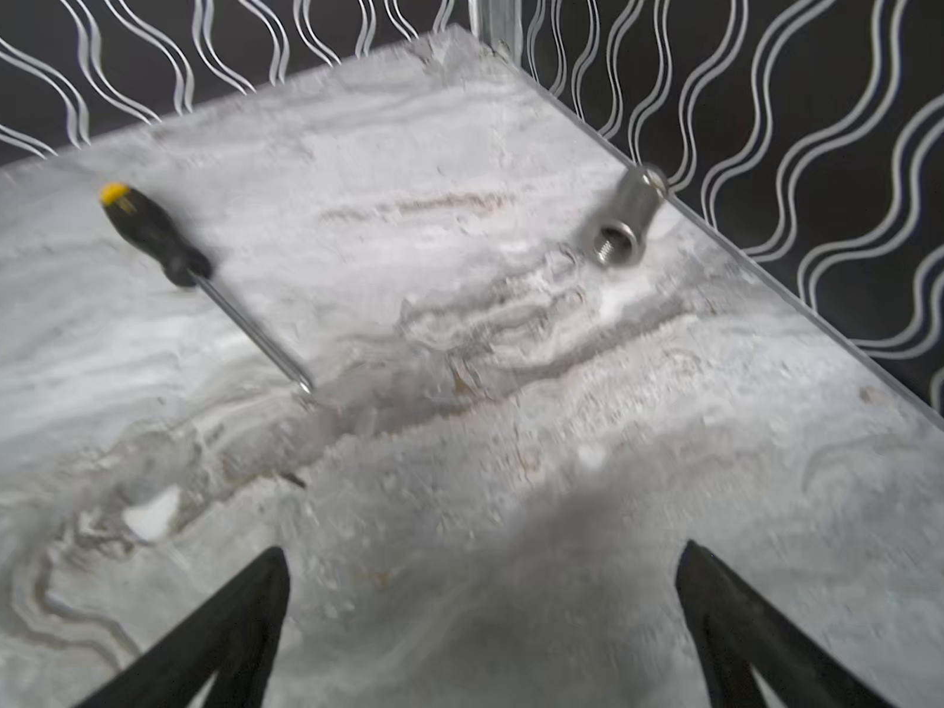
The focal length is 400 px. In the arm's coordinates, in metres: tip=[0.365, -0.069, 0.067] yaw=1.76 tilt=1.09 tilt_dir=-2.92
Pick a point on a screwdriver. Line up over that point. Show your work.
Screwdriver: pixel (155, 238)
Going straight down, the gripper lands at: (500, 598)
Error right in the image ≈ -0.199 m
Error up in the image ≈ 0.165 m
Image right, in the arm's axes = (cos(yaw), sin(yaw)) = (cos(1.76), sin(1.76)) = (-0.188, 0.982)
Image up, in the arm's axes = (-sin(yaw), cos(yaw)) = (-0.982, -0.188)
Move = error right × image right + error up × image up = -0.199 × (-0.188, 0.982) + 0.165 × (-0.982, -0.188) = (-0.125, -0.226) m
Goal = tip + move = (0.365, -0.069) + (-0.125, -0.226) = (0.240, -0.295) m
Distance to move = √((-0.125)² + (-0.226)²) = 0.258 m
Already lined up (within 0.02 m)? 0.258 ≥ 0.02, so no
